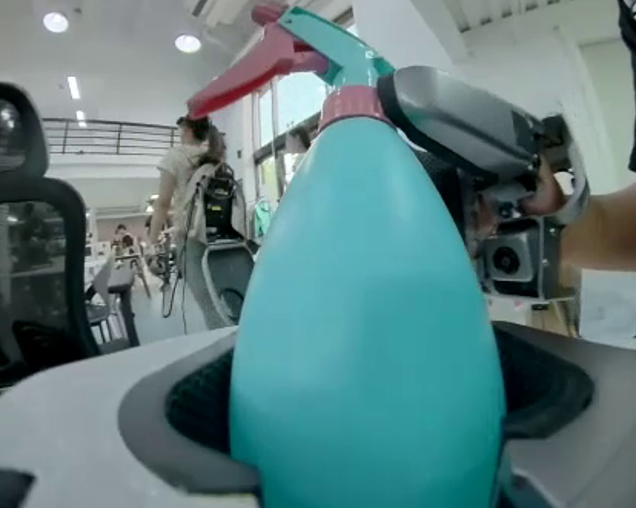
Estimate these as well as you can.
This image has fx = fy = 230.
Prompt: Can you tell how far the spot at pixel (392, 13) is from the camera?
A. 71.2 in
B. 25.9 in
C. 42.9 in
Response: A

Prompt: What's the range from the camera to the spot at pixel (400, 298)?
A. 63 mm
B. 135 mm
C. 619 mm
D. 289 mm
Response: A

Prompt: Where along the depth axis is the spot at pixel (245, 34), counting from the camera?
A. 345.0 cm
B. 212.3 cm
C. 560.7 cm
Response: A

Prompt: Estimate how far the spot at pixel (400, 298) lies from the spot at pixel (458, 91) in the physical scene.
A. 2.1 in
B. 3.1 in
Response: B

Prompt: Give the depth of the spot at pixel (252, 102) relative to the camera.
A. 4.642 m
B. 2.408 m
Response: A

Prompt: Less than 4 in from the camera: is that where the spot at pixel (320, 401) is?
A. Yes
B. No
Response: A

